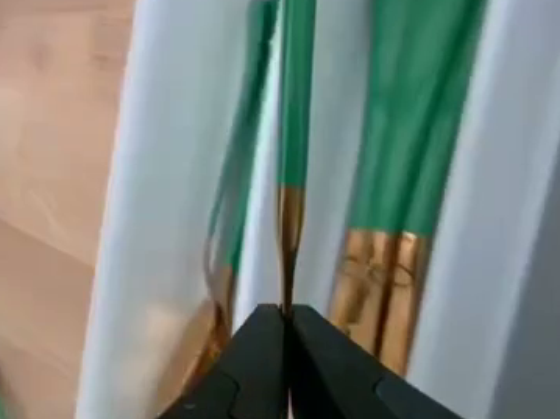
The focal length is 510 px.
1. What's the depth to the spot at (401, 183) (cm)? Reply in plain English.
The depth of the spot at (401, 183) is 16.2 centimeters.
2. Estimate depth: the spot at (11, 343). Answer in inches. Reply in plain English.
The spot at (11, 343) is at a depth of 12.4 inches.
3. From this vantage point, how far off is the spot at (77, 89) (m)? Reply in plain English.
Relative to the camera, the spot at (77, 89) sits at a depth of 0.290 meters.
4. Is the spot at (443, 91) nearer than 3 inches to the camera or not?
No
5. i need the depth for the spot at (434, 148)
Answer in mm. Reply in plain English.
The spot at (434, 148) has a depth from the camera of 159 millimeters.
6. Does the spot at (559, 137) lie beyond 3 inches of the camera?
Yes
